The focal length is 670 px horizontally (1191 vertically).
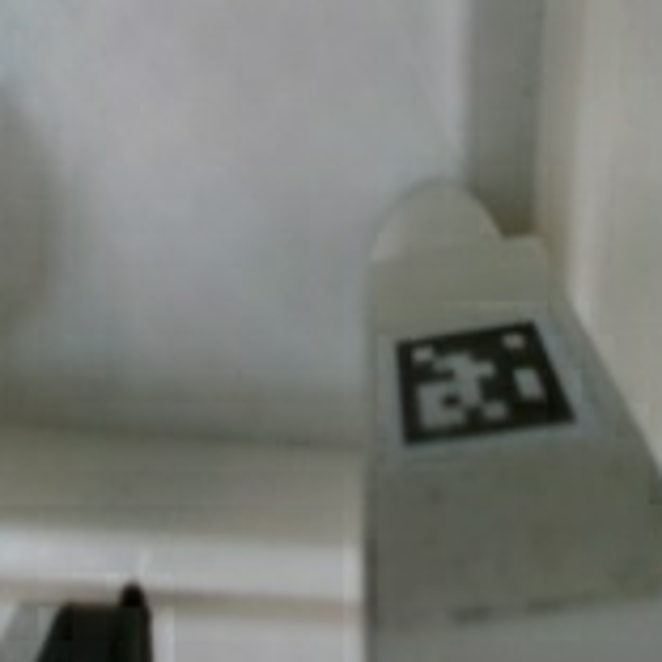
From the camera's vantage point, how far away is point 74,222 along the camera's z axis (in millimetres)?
145

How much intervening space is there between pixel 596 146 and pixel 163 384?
0.309 feet

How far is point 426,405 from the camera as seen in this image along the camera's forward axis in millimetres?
86

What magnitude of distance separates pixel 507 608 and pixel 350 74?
90 mm

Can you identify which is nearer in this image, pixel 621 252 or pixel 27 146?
pixel 621 252

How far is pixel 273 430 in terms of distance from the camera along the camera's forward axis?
5.97 inches

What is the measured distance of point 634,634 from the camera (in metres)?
0.059

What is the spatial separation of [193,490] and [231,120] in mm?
43

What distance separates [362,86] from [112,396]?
0.067 m

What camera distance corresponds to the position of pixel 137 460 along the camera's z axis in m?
0.147

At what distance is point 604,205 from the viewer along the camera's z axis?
113 millimetres

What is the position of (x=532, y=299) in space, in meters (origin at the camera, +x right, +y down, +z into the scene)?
(0.032, -0.003, 0.104)

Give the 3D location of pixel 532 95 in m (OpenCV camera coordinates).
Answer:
(0.042, -0.028, 0.136)

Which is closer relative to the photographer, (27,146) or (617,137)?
(617,137)

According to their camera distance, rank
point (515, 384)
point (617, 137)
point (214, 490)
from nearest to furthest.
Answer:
point (515, 384)
point (617, 137)
point (214, 490)

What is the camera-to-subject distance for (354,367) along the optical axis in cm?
14.8

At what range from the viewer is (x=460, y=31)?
13.5 centimetres

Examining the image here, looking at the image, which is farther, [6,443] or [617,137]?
[6,443]

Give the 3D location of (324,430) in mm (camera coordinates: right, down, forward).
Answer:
(-1, 13, 151)

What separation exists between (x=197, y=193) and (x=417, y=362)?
2.60 inches

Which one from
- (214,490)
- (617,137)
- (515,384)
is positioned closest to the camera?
(515,384)

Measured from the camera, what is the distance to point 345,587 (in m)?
0.129

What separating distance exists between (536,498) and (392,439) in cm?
1.9
